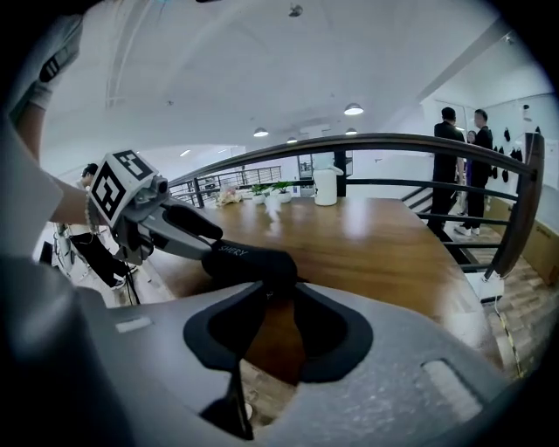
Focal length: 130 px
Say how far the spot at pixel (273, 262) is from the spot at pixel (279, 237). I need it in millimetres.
156
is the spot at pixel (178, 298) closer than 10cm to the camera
No.
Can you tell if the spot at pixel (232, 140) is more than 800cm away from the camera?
No.
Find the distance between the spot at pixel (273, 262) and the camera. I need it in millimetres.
149
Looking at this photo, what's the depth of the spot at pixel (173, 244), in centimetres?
13.5
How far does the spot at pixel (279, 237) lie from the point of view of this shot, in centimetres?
30.4
